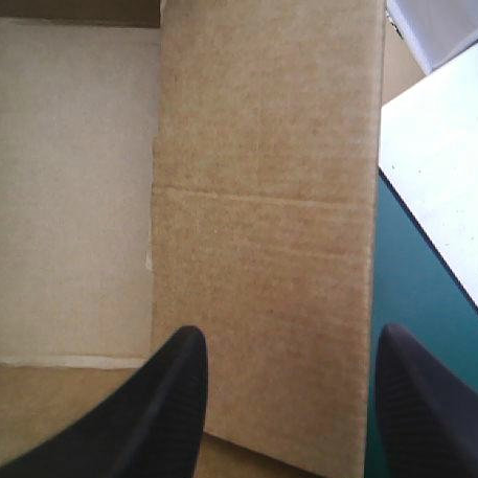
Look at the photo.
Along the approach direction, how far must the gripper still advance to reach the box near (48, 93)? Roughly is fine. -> It's 0.17 m.
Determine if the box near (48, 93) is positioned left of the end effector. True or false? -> True.
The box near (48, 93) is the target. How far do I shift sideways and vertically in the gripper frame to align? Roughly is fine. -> Go 0.12 m to the left and 0.04 m up.
